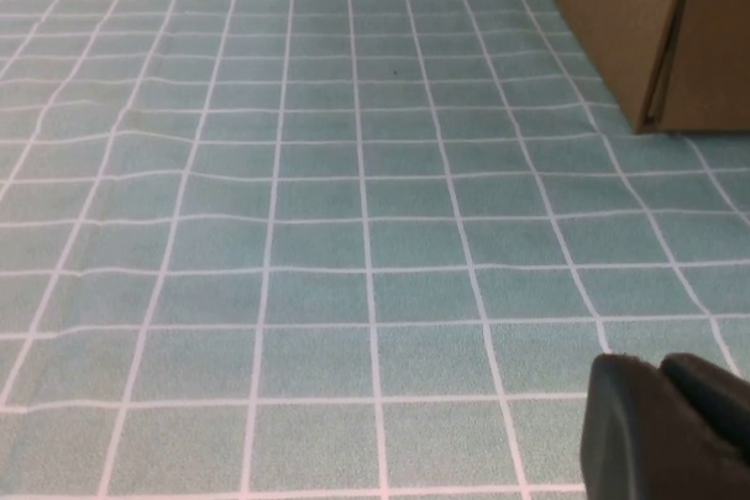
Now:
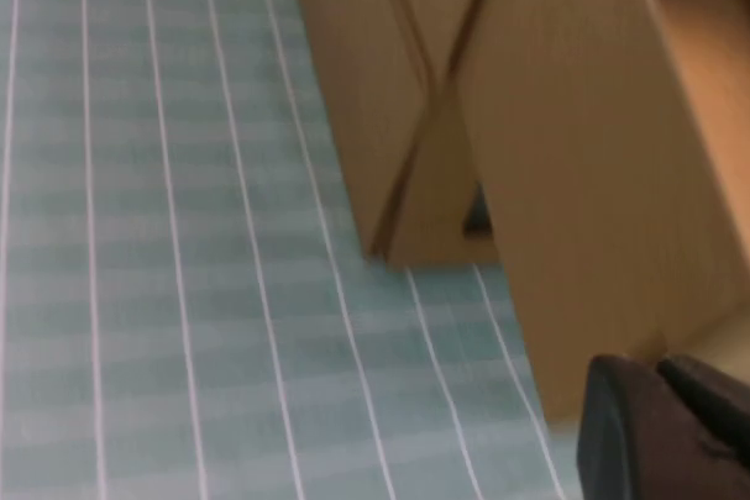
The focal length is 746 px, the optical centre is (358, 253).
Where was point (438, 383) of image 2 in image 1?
[734, 217]
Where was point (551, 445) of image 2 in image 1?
out of view
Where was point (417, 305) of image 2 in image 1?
[700, 160]
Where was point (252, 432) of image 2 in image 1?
[526, 240]
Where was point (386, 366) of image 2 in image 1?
[670, 202]
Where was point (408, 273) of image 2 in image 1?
[688, 142]
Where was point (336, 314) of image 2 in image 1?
[608, 166]
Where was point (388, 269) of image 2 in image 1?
[662, 139]
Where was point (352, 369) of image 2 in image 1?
[631, 203]
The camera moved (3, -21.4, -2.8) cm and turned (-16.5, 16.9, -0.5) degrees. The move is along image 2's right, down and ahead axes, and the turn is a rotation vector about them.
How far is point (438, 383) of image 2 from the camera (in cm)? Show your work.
In image 1: (734, 217)
Lens distortion: small
Corrected for the turn = (734, 217) rotated by (16.5, -16.9, 0.5) degrees = (500, 8)
Disparity in y = 8 - 383 = -375 px
Pixels from centre = 8 - 253 = -245 px
Depth = (focal length * move down - pixels from centre * move ahead) / disparity = (746 * (-21.4) - (-245) * (-2.8)) / (-375) = (-15964.4 - 686) / (-375) = -16650.4 / (-375) = 44.4 cm
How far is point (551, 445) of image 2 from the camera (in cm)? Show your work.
In image 1: out of view, so can't triangulate
Estimated depth ≈ 43.4 cm
